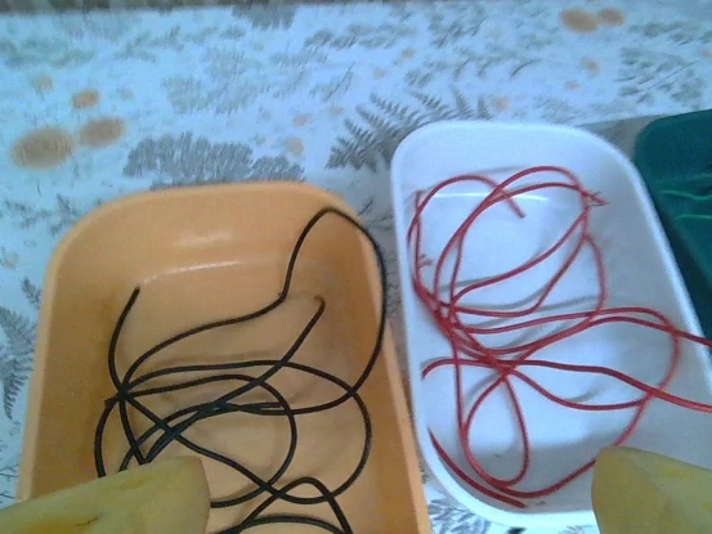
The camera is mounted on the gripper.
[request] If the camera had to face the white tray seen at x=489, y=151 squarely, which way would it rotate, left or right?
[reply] right
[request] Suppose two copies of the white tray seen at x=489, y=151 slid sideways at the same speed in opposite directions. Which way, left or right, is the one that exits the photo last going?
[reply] left
